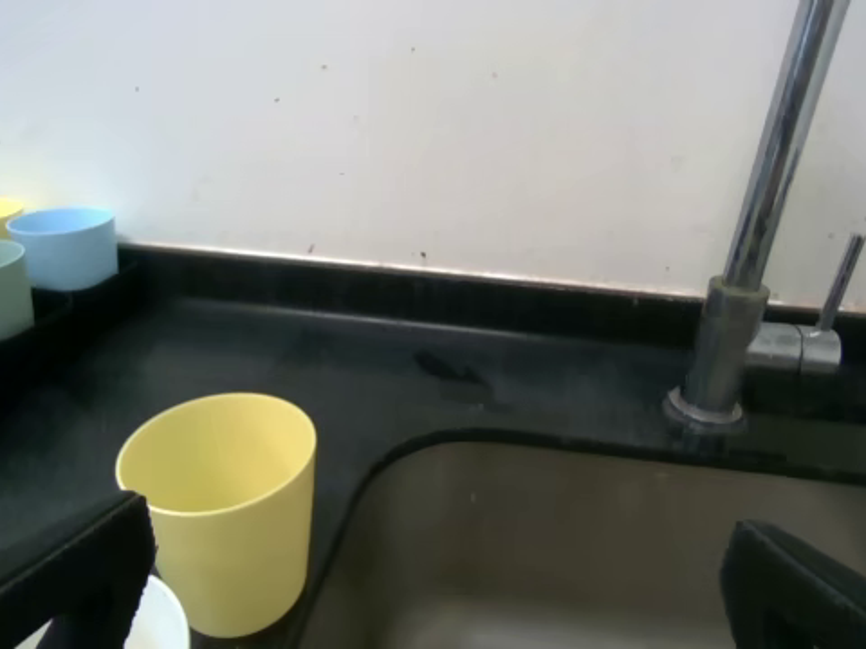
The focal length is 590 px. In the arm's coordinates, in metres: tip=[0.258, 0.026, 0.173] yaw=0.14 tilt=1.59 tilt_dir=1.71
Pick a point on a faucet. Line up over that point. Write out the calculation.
Faucet: at (765, 217)
Where the gripper would land: below the image
Error right in the image: about 0.192 m
Error up in the image: about 0.276 m
Image right, in the arm's axes = (cos(yaw), sin(yaw)) = (cos(0.14), sin(0.14)) = (0.990, 0.140)
Image up, in the arm's axes = (-sin(yaw), cos(yaw)) = (-0.140, 0.990)
Move = error right * image right + error up * image up = 0.192 * (0.990, 0.140) + 0.276 * (-0.140, 0.990) = (0.151, 0.300) m
Goal = tip + move = (0.258, 0.026) + (0.151, 0.300) = (0.409, 0.326) m
Distance to move = sqrt(0.151^2 + 0.300^2) = 0.336 m
Lined up before moving (within 0.02 m)? 0.336 >= 0.02, so no
